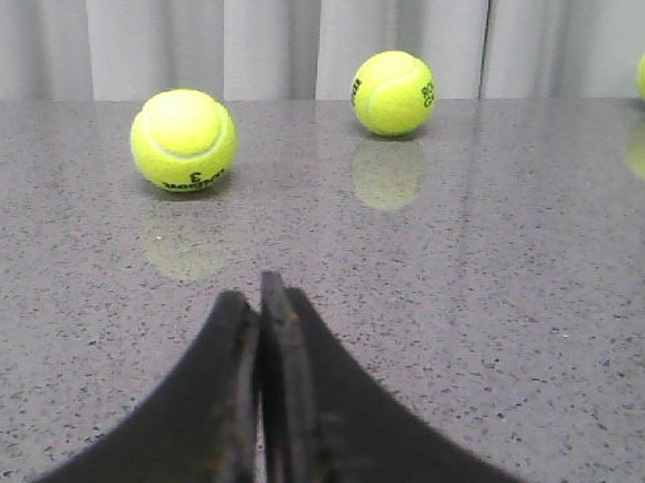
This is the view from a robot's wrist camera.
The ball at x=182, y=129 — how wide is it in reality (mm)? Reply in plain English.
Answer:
That'd be about 66 mm.
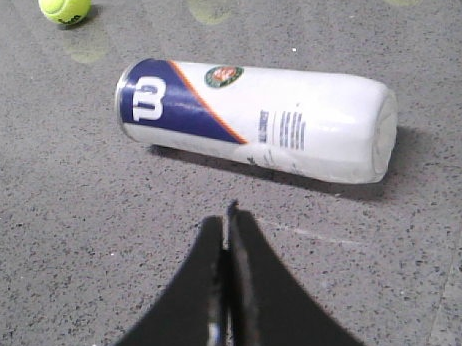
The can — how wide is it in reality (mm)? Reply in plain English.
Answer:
That'd be about 68 mm.
